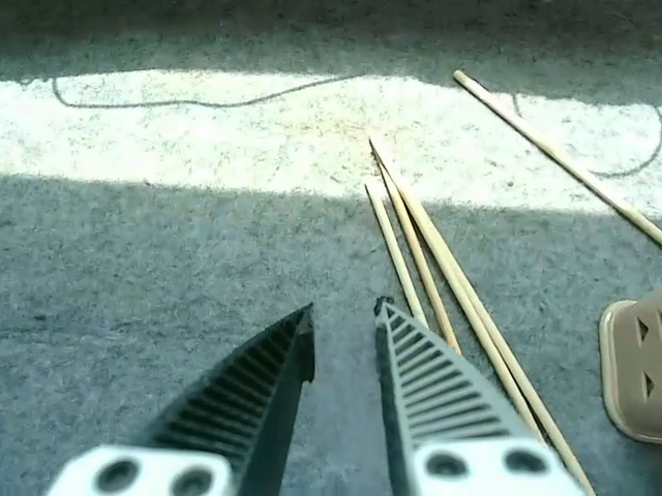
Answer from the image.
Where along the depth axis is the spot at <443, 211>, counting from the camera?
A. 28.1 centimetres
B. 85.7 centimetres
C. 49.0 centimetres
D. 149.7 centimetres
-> A. 28.1 centimetres
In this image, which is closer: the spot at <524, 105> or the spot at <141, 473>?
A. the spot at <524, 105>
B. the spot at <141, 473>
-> B. the spot at <141, 473>
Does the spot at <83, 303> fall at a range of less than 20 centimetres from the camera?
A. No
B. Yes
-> A. No
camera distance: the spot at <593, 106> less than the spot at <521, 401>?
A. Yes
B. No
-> B. No
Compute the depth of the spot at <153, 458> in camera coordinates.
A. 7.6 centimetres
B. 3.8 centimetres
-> A. 7.6 centimetres
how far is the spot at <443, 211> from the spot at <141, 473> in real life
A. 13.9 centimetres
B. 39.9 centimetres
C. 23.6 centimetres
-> C. 23.6 centimetres
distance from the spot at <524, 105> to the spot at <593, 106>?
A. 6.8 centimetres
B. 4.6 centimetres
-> B. 4.6 centimetres
